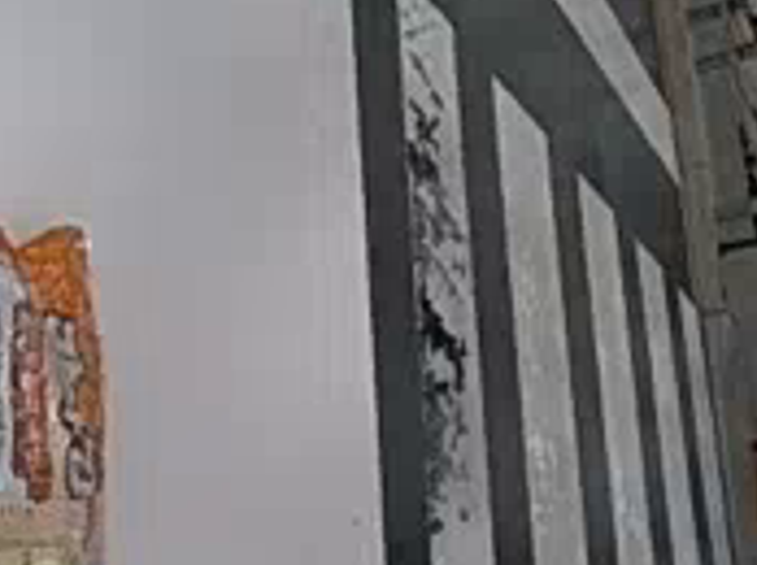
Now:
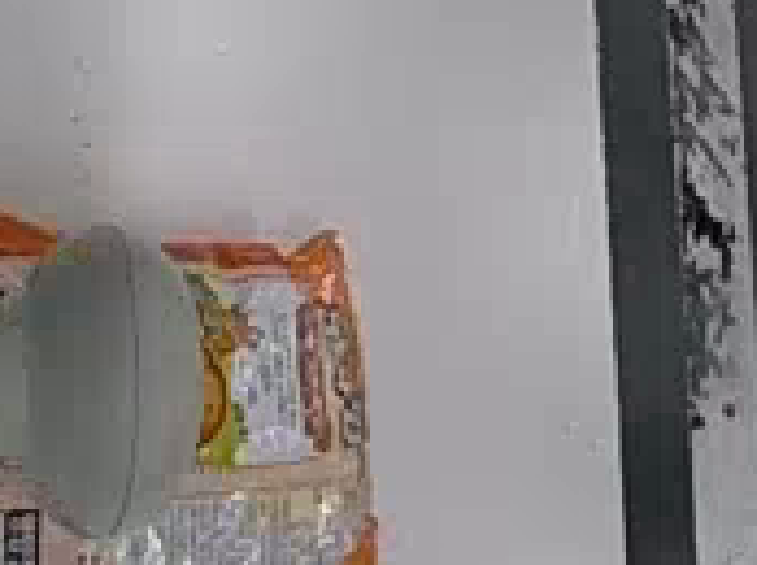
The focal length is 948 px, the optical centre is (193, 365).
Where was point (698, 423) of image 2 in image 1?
[437, 527]
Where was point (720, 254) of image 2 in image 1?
[453, 367]
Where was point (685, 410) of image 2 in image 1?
[425, 514]
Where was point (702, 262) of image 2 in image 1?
[438, 374]
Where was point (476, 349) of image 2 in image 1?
[235, 407]
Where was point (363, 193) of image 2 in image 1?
[110, 212]
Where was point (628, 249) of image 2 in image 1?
[374, 358]
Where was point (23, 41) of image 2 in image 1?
out of view
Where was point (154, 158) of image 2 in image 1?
out of view
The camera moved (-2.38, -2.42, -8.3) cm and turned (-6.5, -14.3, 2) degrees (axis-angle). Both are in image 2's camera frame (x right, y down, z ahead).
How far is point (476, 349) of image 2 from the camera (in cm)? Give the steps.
Same point in image 1: (235, 407)
Lens distortion: small
Corrected for the turn = (235, 407) rotated by (6.5, 14.3, -2) degrees = (480, 292)
Disparity in y = 292 − 349 = -57 px
Pixels from centre = 292 − 365 = -73 px
Depth = (focal length × move down − pixels from centre × move ahead) ÷ disparity = (948 × (-2.42) − (-73) × (-8.3)) ÷ (-57) = (-2294.16 − 605.9) ÷ (-57) = -2900.06 ÷ (-57) = 50.9 cm
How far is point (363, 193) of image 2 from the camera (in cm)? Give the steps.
Same point in image 1: (110, 212)
Lens distortion: small
Corrected for the turn = (110, 212) rotated by (6.5, 14.3, -2) degrees = (342, 96)
Disparity in y = 96 − 193 = -97 px
Pixels from centre = 96 − 365 = -269 px
Depth = (focal length × move down − pixels from centre × move ahead) ÷ disparity = (948 × (-2.42) − (-269) × (-8.3)) ÷ (-97) = (-2294.16 − 2232.7) ÷ (-97) = -4526.86 ÷ (-97) = 46.7 cm
